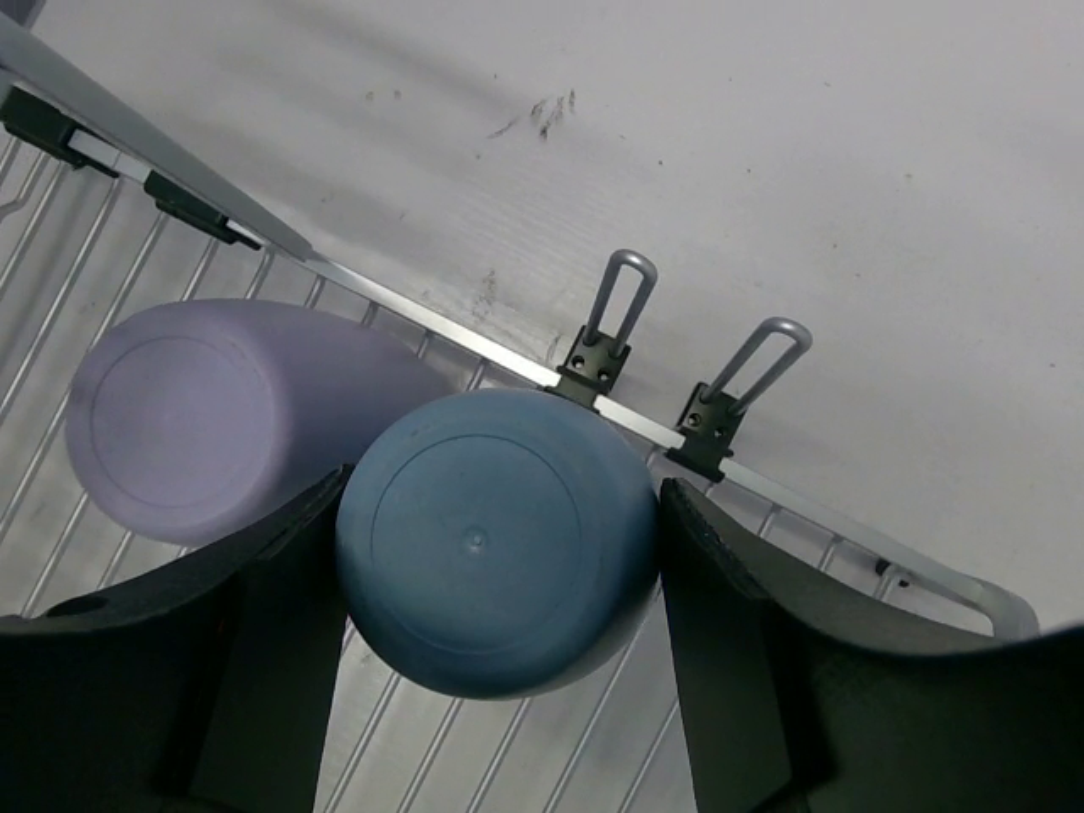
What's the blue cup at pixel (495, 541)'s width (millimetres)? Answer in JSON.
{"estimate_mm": 56}
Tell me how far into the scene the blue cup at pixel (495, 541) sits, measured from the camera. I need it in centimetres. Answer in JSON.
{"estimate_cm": 11.0}
